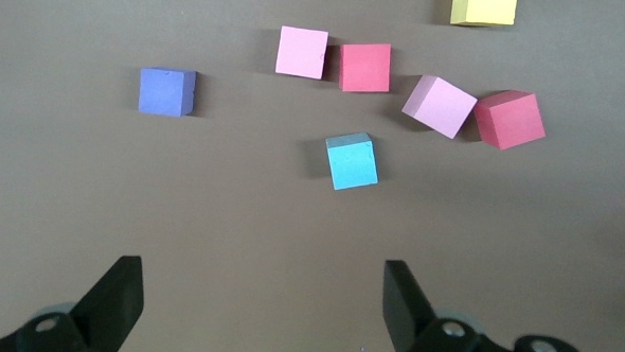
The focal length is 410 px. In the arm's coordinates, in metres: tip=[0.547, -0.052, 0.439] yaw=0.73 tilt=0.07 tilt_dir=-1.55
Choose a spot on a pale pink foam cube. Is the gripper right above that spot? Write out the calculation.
Pale pink foam cube: pixel (301, 52)
Spot straight below the gripper: (296, 126)
Error right in the image ≈ 0.010 m
Error up in the image ≈ 0.104 m
Image right, in the arm's axes = (cos(yaw), sin(yaw)) = (cos(0.73), sin(0.73)) = (0.745, 0.667)
Image up, in the arm's axes = (-sin(yaw), cos(yaw)) = (-0.667, 0.745)
Move = error right × image right + error up × image up = 0.010 × (0.745, 0.667) + 0.104 × (-0.667, 0.745) = (-0.062, 0.084) m
Target = tip + move = (0.547, -0.052) + (-0.062, 0.084) = (0.485, 0.032) m
Distance to move = √((-0.062)² + 0.084²) = 0.104 m
Lined up (within 0.02 m)? 0.104 ≥ 0.02, so no
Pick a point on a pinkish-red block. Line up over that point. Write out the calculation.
Pinkish-red block: pixel (364, 63)
Spot straight below the gripper: (296, 126)
Error right in the image ≈ 0.091 m
Error up in the image ≈ 0.089 m
Image right, in the arm's axes = (cos(yaw), sin(yaw)) = (cos(0.73), sin(0.73)) = (0.745, 0.667)
Image up, in the arm's axes = (-sin(yaw), cos(yaw)) = (-0.667, 0.745)
Move = error right × image right + error up × image up = 0.091 × (0.745, 0.667) + 0.089 × (-0.667, 0.745) = (0.008, 0.127) m
Target = tip + move = (0.547, -0.052) + (0.008, 0.127) = (0.555, 0.075) m
Distance to move = √(0.008² + 0.127²) = 0.127 m
Lined up already (within 0.02 m)? 0.127 ≥ 0.02, so no
